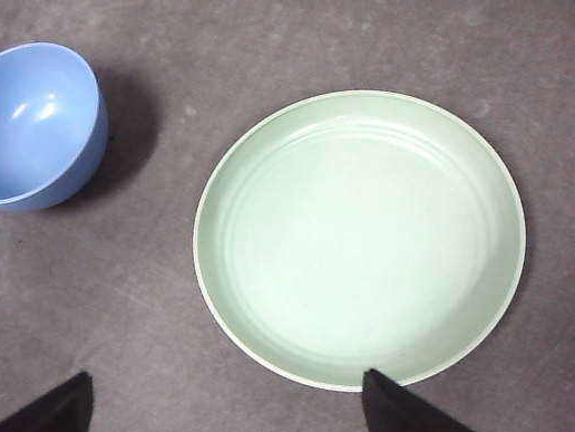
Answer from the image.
**9 cm forward along the gripper axis — would that still leave it short of the green plate at pixel (360, 226)? (yes/no)**
yes

**44 cm forward along the gripper axis — would that still leave it short of the blue bowl at pixel (21, 134)? (yes/no)**
no

**How far do the fingertips need to slide left or right to match up with the green plate at pixel (360, 226) in centimetres?**
8.9 cm to the right

**Where do I need to move, side to side and up and down, to be pointing at the blue bowl at pixel (21, 134) in centimetres?**
17.2 cm to the left; 2.2 cm up

